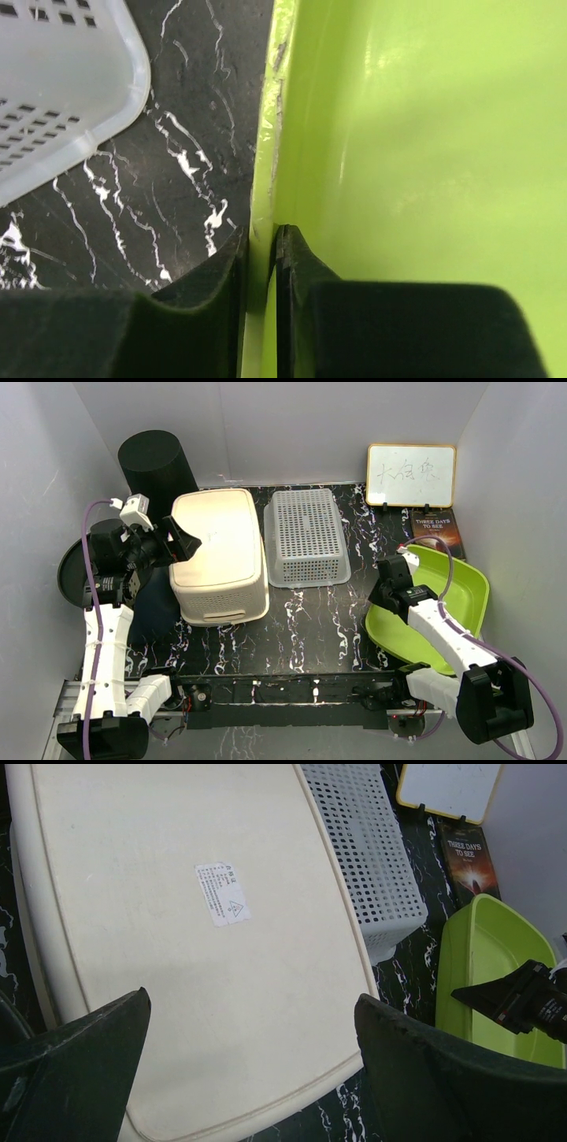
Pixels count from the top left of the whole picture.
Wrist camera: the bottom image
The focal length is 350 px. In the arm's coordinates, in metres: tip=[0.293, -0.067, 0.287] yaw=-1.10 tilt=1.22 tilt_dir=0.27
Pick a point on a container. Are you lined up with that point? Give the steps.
Container: pixel (186, 983)
Going straight down, the gripper lands at: (189, 1015)
Offset right in the image ≈ -0.003 m
Offset up in the image ≈ 0.021 m
Image right, in the arm's axes = (cos(yaw), sin(yaw)) = (cos(-1.10), sin(-1.10)) = (0.454, -0.891)
Image up, in the arm's axes = (-sin(yaw), cos(yaw)) = (0.891, 0.454)
Move = offset right × image right + offset up × image up = -0.003 × (0.454, -0.891) + 0.021 × (0.891, 0.454) = (0.017, 0.012) m
New position = tip + move = (0.293, -0.067) + (0.017, 0.012) = (0.310, -0.055) m
Length of the move = √(0.017² + 0.012²) = 0.021 m
Lined up (within 0.02 m)? 0.021 ≥ 0.02, so no
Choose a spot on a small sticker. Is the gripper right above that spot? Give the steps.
Small sticker: pixel (222, 893)
Going straight down, the gripper lands at: (189, 1015)
Offset right in the image ≈ 0.019 m
Offset up in the image ≈ 0.089 m
Image right, in the arm's axes = (cos(yaw), sin(yaw)) = (cos(-1.10), sin(-1.10)) = (0.454, -0.891)
Image up, in the arm's axes = (-sin(yaw), cos(yaw)) = (0.891, 0.454)
Move = offset right × image right + offset up × image up = 0.019 × (0.454, -0.891) + 0.089 × (0.891, 0.454) = (0.088, 0.023) m
New position = tip + move = (0.293, -0.067) + (0.088, 0.023) = (0.381, -0.044) m
Length of the move = √(0.088² + 0.023²) = 0.091 m
Lined up (within 0.02 m)? 0.091 ≥ 0.02, so no
